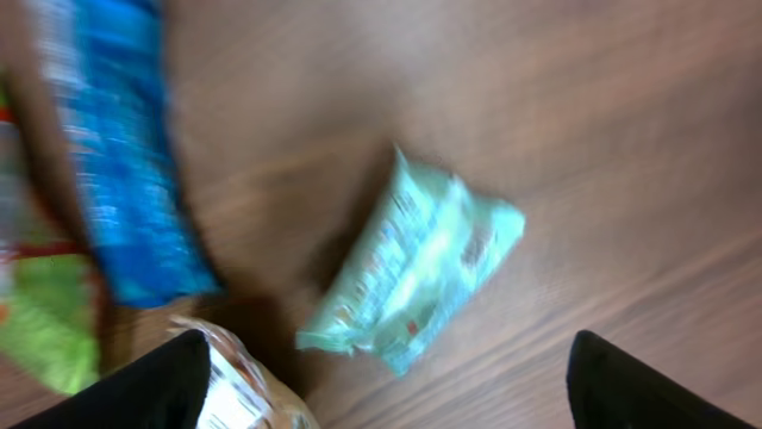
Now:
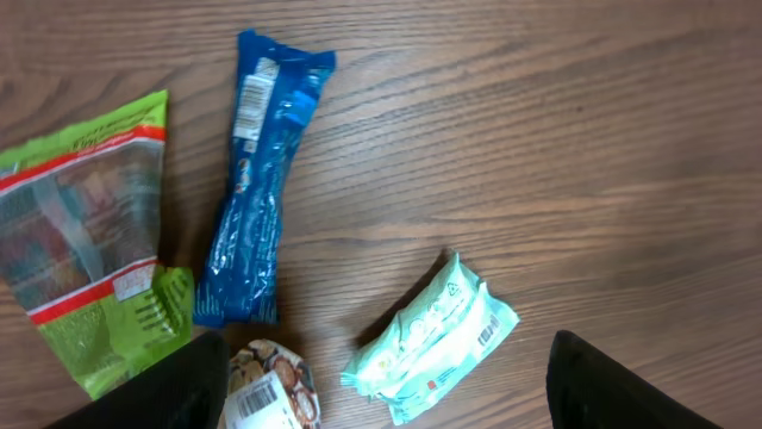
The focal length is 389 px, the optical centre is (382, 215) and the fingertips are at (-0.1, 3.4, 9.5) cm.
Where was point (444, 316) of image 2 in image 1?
[399, 238]
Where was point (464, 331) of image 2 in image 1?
[436, 252]
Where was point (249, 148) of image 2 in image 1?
[73, 94]
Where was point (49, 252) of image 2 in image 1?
out of view
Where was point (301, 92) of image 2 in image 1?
[114, 4]
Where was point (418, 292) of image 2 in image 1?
[364, 217]
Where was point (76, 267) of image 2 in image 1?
out of view
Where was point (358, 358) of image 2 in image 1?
[313, 311]
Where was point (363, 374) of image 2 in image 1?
[323, 329]
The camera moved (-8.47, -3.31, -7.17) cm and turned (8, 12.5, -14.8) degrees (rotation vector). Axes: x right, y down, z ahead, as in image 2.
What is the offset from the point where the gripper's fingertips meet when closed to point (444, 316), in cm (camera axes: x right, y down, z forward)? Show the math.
Match in image 1: (399, 238)
Lens distortion: small
Corrected for the turn = (399, 238) rotated by (-8, -12.5, 14.8) degrees = (300, 286)
Disparity in x = 300 - 444 = -144 px
Pixels from centre = 300 - 382 = -82 px
Depth = (focal length * move right - pixels from centre * move ahead) / disparity = (389 * (-8.47) - (-82) * (-7.17)) / (-144) = (-3294.83 - 587.94) / (-144) = -3882.77 / (-144) = 27.0 cm
Right of the camera = (x - centre x) * depth / focal length = (444 - 382) * 27.0 / 389 = 4.3 cm
Down from the camera = (y - centre y) * depth / focal length = (316 - 215) * 27.0 / 389 = 7.0 cm
From the fingertips = (right, down, depth) - fingertips = (4.3, 7.0, 27.0) - (-0.1, 3.4, 9.5) = (4.4, 3.6, 17.5) cm
Between the fingers? no
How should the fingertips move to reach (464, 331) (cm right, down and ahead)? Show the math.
Match in image 1: (436, 252)
Lens distortion: small
Corrected for the turn = (436, 252) rotated by (-8, -12.5, 14.8) degrees = (333, 309)
Disparity in x = 333 - 464 = -131 px
Pixels from centre = 333 - 382 = -49 px
Depth = (focal length * move right - pixels from centre * move ahead) / disparity = (389 * (-8.47) - (-49) * (-7.17)) / (-131) = (-3294.83 - 351.33) / (-131) = -3646.16 / (-131) = 27.8 cm
Right of the camera ~ 6.0 cm
Down from the camera ~ 8.4 cm
From the fingertips = (right, down, depth) - fingertips = (6.0, 8.4, 27.8) - (-0.1, 3.4, 9.5) = (6.1, 5.0, 18.3) cm
Between the fingers? no
